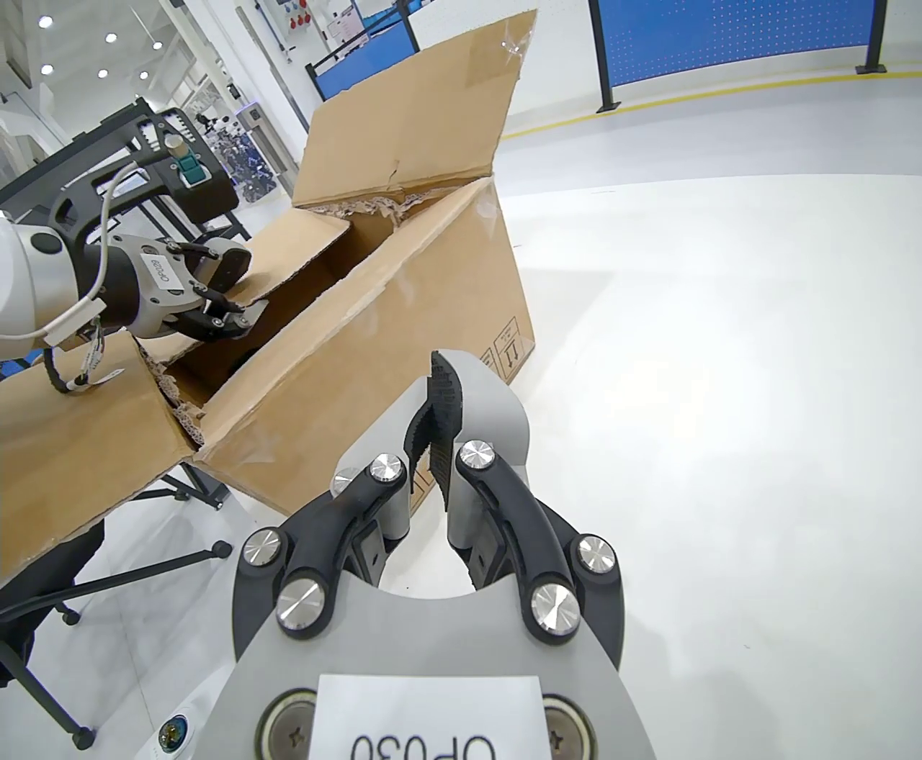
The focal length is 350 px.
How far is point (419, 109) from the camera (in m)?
0.273
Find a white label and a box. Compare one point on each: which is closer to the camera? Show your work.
White label: at (366, 716), depth ≈ 4.6 cm
Box: at (392, 262), depth ≈ 20.8 cm
Comparison: 4.6 < 20.8
Closer: white label
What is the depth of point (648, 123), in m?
1.897
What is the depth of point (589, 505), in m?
0.217
